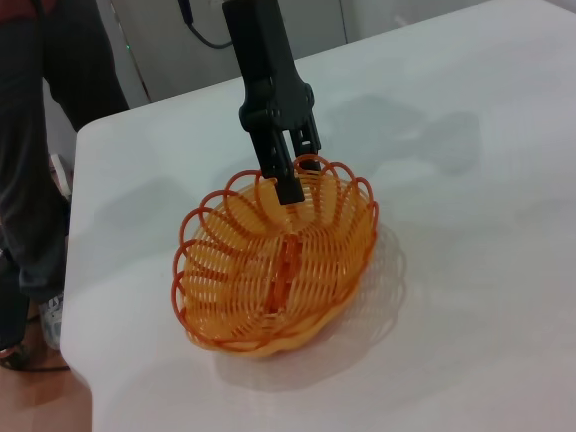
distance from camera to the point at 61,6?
Somewhere near 4.1 ft.

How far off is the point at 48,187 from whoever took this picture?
About 4.5 ft.

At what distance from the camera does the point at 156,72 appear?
6.2 ft.

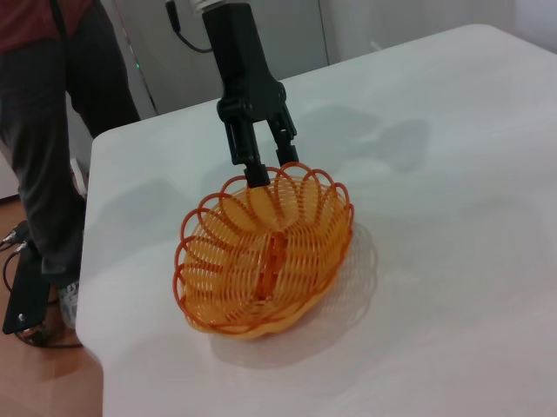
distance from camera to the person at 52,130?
Somewhere near 4.1 ft.

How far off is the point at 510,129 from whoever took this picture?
About 1.9 ft.

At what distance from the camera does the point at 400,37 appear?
4.0 ft.

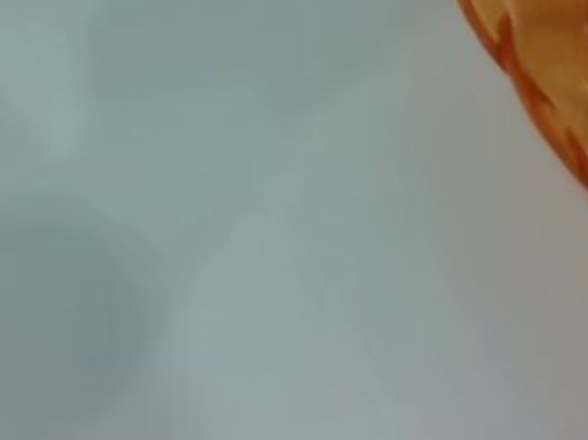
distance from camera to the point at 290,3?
Somewhere near 1.1 ft.

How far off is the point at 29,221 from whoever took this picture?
About 1.0 ft.

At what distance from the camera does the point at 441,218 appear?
1.0 ft.

